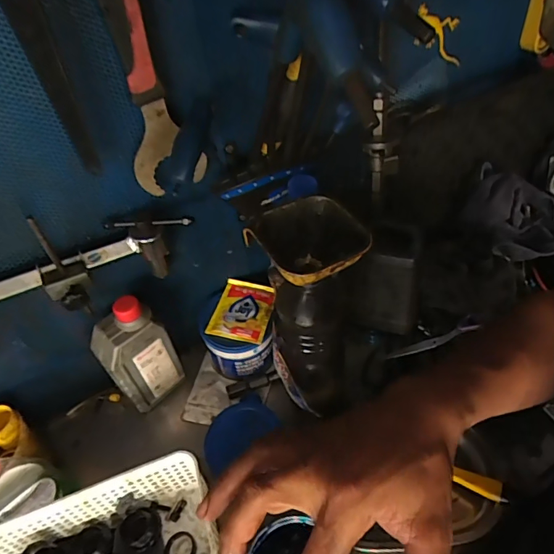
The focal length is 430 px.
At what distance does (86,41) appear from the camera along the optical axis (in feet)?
1.234

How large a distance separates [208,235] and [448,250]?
0.343 meters

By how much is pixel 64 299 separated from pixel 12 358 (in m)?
0.169

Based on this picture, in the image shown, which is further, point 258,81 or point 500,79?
point 500,79

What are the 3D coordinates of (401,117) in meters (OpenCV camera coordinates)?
(0.167, -0.214, 0.567)

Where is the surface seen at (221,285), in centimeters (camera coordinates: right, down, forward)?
(-8.2, 1.2, 64.3)

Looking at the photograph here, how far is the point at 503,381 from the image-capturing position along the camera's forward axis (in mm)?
335

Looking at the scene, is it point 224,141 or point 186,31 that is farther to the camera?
point 224,141

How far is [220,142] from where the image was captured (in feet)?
1.634

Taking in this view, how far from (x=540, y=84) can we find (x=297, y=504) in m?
0.628

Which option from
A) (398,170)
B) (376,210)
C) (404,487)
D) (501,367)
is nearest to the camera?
(404,487)

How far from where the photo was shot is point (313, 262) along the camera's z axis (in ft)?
1.420

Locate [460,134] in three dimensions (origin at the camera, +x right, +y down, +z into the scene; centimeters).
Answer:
(25.6, -19.9, 58.6)

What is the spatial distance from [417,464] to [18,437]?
0.481 metres

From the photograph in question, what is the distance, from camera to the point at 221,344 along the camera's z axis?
58.6cm

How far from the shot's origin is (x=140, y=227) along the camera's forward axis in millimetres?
479

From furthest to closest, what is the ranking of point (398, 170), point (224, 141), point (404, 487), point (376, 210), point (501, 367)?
1. point (376, 210)
2. point (398, 170)
3. point (224, 141)
4. point (501, 367)
5. point (404, 487)

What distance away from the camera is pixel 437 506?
0.847 ft

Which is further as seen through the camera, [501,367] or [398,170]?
[398,170]

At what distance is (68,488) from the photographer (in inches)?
21.84

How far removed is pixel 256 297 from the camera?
63.0 centimetres

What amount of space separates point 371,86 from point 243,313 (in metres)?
0.342

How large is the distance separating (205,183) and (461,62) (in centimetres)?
40.9
